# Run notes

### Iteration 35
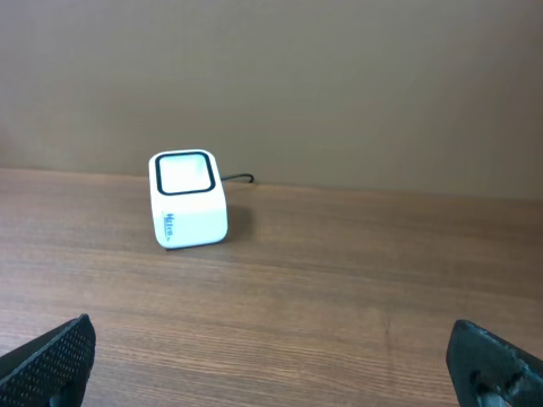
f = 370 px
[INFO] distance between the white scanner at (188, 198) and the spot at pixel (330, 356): 9.7 inches
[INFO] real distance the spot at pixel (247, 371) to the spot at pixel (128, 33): 20.1 inches

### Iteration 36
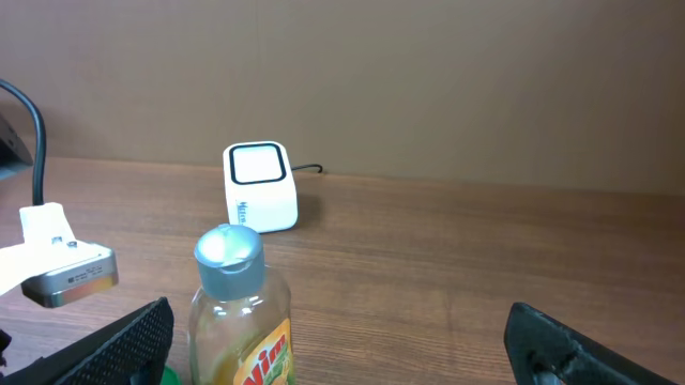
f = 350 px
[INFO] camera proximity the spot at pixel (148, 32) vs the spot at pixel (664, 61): the spot at pixel (664, 61)

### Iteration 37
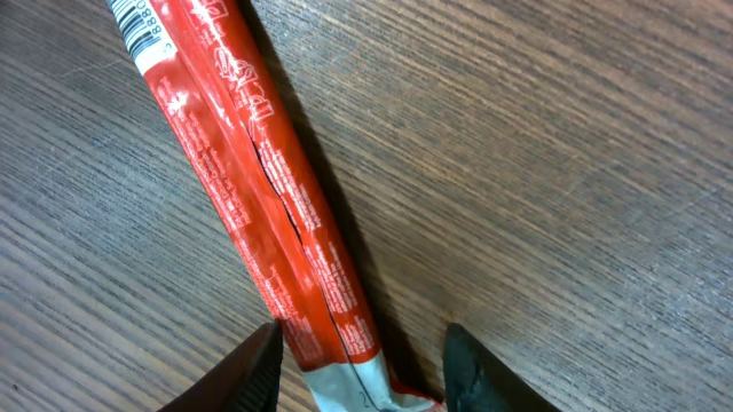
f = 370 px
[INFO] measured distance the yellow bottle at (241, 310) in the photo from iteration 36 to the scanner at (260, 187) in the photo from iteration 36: 11.8 inches
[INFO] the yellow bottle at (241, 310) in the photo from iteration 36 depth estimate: 6.4 inches
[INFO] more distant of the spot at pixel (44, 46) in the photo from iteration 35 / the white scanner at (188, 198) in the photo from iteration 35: the spot at pixel (44, 46) in the photo from iteration 35
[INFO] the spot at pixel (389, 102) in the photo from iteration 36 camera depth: 22.2 inches
